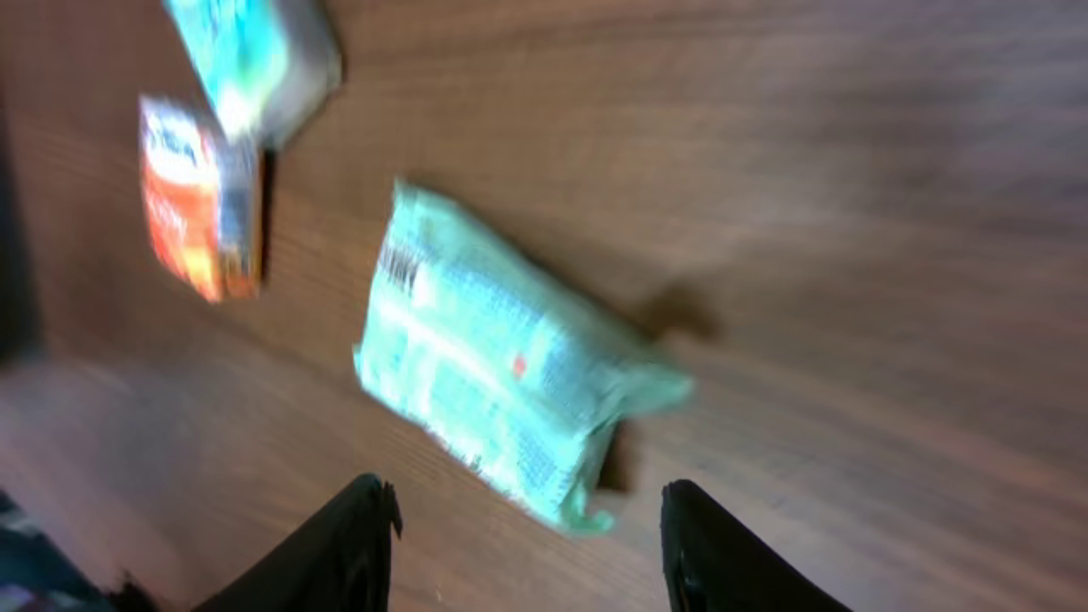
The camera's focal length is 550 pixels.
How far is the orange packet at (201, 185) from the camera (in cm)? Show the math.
Physical size ≈ 7.6 cm
Opposite edges: (201, 119), (201, 293)
Apparent size = 293 - 119 = 174 px
Distance = focal length * physical size / apparent size = 550 * 7.6 / 174 = 24.0 cm
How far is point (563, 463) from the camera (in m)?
0.16
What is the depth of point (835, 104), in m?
0.13
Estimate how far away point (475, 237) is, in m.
0.18
